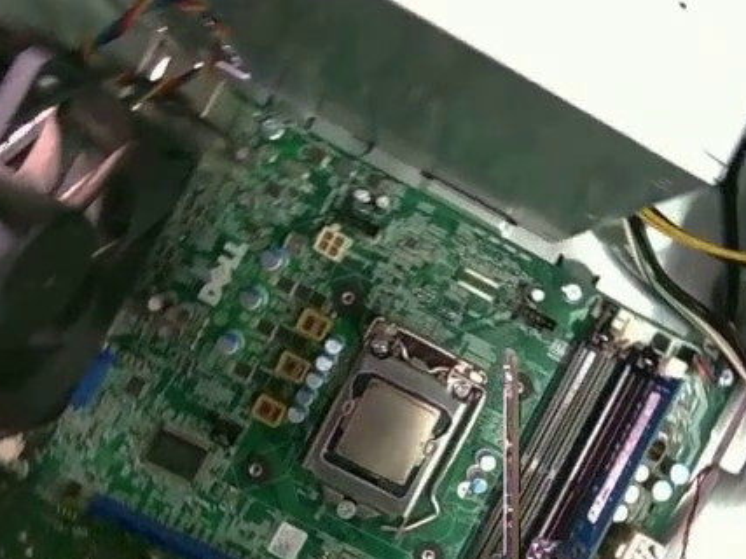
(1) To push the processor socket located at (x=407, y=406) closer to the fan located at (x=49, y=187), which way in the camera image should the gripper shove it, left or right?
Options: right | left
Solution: left
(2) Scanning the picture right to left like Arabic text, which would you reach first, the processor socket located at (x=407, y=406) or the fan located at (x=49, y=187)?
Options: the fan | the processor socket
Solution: the processor socket
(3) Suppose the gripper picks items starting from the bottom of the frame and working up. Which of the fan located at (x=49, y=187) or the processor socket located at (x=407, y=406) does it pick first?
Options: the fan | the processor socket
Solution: the processor socket
